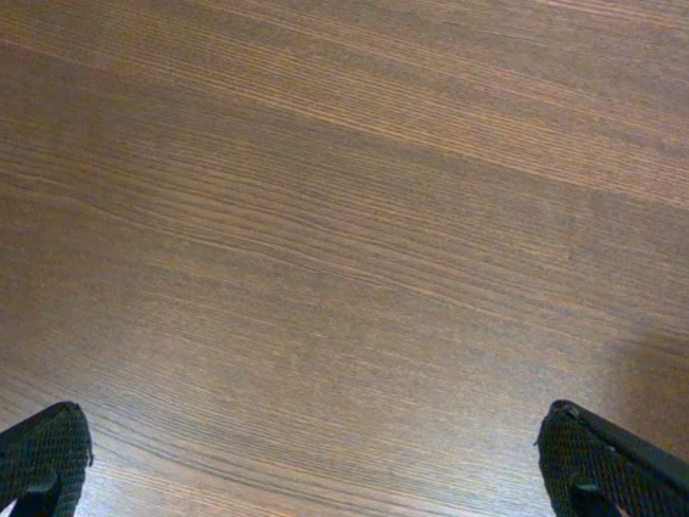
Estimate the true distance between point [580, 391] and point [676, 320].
Around 0.083 metres.
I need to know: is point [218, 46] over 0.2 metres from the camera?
yes
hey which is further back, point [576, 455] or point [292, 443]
Point [292, 443] is deeper.
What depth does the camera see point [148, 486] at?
That's 0.332 metres.
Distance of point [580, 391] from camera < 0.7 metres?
yes
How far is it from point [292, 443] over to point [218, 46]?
Close to 0.291 metres.
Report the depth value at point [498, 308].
It's about 0.333 metres away.
